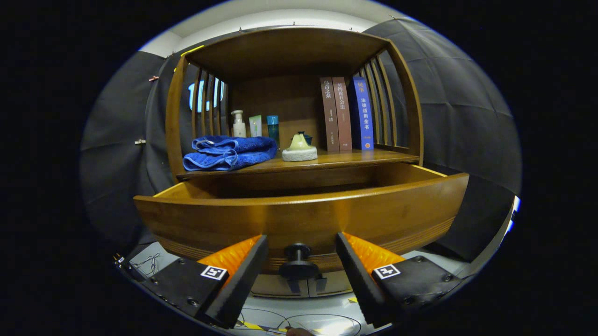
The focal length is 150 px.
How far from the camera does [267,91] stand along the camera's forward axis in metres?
0.516

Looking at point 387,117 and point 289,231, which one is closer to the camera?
point 289,231

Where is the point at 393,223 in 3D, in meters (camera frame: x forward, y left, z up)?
(0.141, -0.103, -0.065)

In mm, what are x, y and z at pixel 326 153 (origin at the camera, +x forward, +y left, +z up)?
(373, -62, 58)

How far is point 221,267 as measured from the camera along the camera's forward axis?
0.073 meters

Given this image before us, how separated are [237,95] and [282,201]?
60.9 centimetres

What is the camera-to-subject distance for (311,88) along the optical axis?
20.35 inches

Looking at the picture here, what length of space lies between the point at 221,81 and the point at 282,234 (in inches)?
26.42

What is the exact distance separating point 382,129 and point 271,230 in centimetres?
41.9

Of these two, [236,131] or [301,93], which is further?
[301,93]

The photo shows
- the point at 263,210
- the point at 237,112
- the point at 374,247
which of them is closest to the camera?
the point at 374,247

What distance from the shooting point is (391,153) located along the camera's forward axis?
0.306 meters

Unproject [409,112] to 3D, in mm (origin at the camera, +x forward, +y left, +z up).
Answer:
(250, -238, 159)

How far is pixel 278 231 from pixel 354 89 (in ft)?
1.488

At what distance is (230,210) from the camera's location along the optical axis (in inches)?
5.19

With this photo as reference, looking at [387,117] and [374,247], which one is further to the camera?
[387,117]

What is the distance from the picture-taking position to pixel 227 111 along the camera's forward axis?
50.6 centimetres

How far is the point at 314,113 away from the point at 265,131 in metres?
0.207

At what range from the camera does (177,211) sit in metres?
0.134

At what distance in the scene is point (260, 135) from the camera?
480 mm

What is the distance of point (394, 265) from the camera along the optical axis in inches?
2.44

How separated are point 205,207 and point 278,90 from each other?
56.9 cm

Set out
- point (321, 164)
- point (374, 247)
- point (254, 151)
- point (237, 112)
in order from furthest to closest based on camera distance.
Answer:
point (237, 112) → point (254, 151) → point (321, 164) → point (374, 247)
